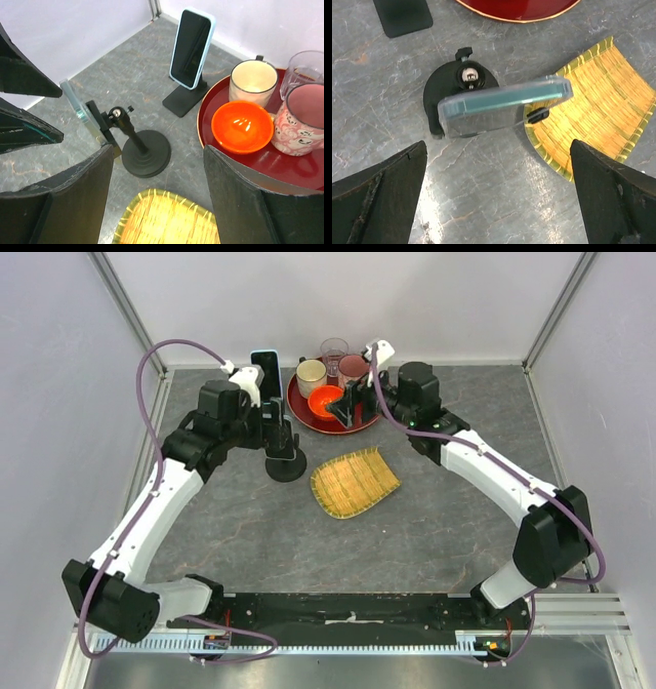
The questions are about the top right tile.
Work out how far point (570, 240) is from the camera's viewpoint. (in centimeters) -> Looks like 39.8 cm.
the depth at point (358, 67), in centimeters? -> Close to 36.0 cm.
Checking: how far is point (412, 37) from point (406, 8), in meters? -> Looks like 0.041 m.
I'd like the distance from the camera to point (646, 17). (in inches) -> Point (646, 17) sits about 17.1 in away.
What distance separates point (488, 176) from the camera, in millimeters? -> 382 mm or so.
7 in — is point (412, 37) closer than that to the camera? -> no
